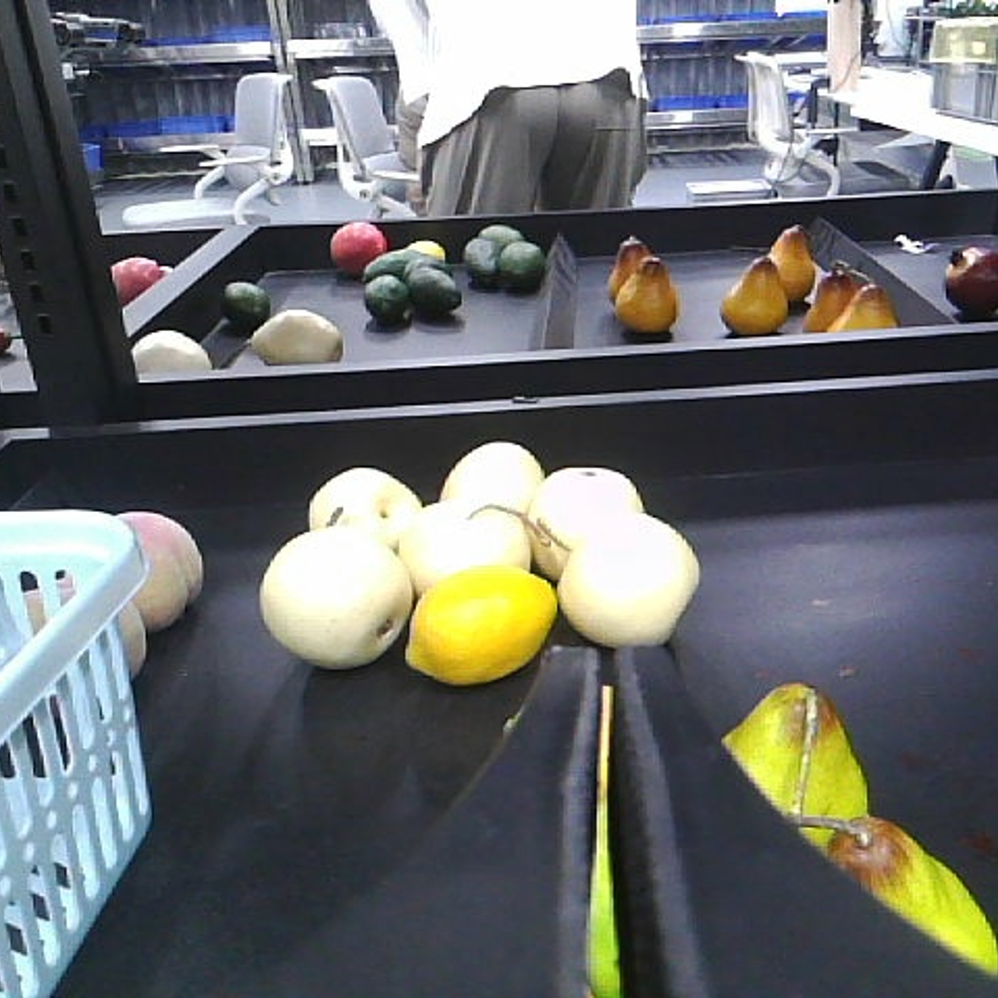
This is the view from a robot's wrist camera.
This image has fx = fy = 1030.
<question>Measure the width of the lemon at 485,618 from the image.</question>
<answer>0.081 meters.</answer>
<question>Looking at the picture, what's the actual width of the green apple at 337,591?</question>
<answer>0.086 meters.</answer>
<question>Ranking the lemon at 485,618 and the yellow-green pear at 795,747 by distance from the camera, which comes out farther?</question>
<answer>The lemon.</answer>
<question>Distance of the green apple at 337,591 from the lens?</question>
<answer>0.589 meters.</answer>
